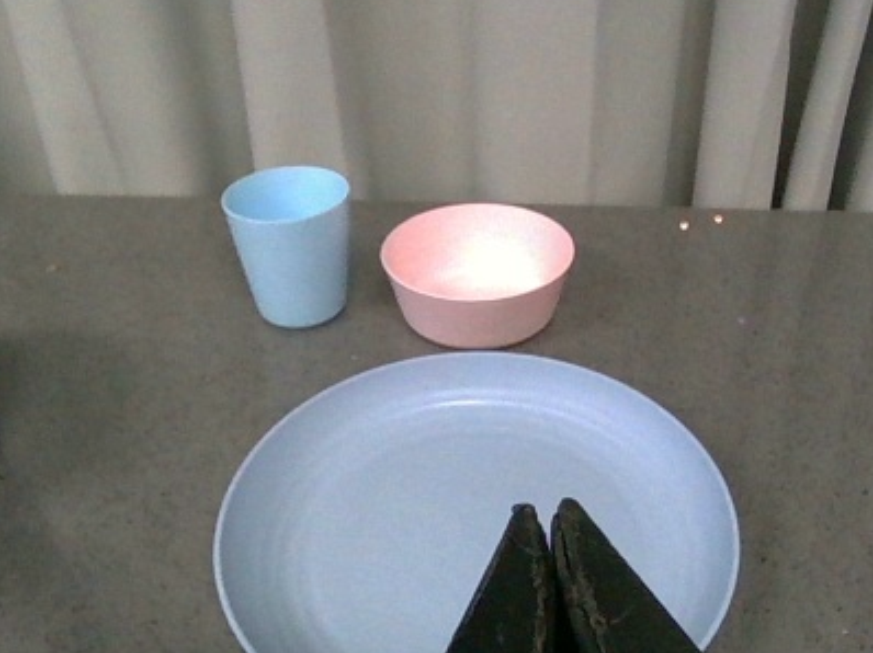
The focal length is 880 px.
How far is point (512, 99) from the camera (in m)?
0.660
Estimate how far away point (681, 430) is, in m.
0.422
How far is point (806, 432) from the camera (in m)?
0.472
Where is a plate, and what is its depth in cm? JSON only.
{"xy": [365, 516], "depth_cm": 41.3}
